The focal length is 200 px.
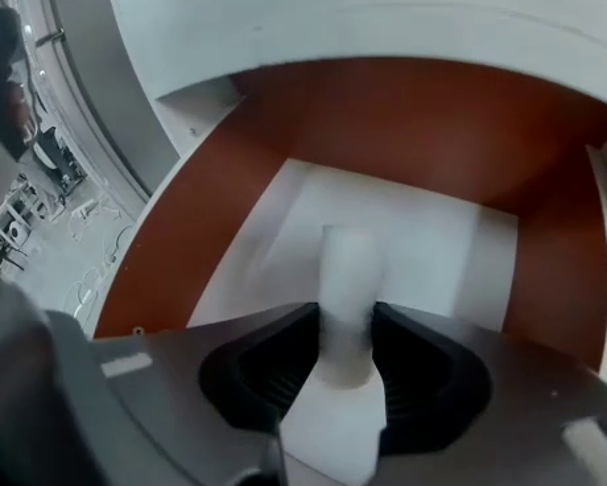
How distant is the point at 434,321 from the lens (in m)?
0.067

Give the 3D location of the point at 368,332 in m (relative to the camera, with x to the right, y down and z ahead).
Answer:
(0.034, 0.051, 0.104)

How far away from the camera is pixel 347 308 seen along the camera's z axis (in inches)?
4.04

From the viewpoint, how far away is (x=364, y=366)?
11.0 centimetres

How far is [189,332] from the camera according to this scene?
69 millimetres

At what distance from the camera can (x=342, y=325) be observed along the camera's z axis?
10.5 cm

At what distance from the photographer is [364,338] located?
0.346 ft

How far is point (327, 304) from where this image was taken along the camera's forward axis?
10.6 centimetres

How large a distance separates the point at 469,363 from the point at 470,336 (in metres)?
0.011

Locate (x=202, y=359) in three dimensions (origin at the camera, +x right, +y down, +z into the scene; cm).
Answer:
(-3.2, 3.6, 5.8)

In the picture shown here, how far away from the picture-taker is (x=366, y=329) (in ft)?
0.342
